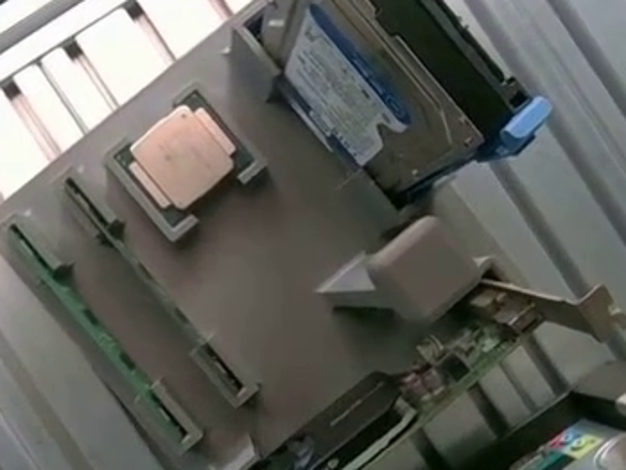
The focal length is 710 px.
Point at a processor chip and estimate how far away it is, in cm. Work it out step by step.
Location: (185, 151)
Edges: (144, 189), (219, 126)
Size in the image = sqrt((219 - 144)^2 + (189 - 126)^2) = 98 px
Actual size ≈ 5.0 cm
Distance from the camera = focal length * actual size / size in the image = 710 * 5.0 / 98 = 36.2 cm
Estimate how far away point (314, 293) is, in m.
0.375
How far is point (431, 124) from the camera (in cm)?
24.9
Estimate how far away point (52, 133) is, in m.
0.381
